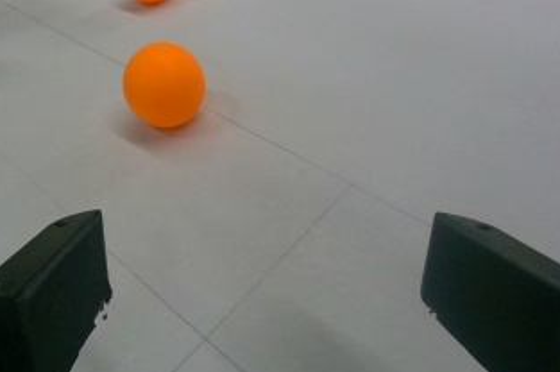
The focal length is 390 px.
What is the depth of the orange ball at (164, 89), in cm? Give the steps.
Physical size ≈ 3.8 cm
Edge pixels: (164, 43), (164, 127)
Size in the image = 127 - 43 = 84 px
Distance = focal length * physical size / size in the image = 390 * 3.8 / 84 = 17.6 cm
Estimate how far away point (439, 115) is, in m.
0.198
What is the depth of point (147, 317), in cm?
13.8
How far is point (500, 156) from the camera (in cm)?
17.8
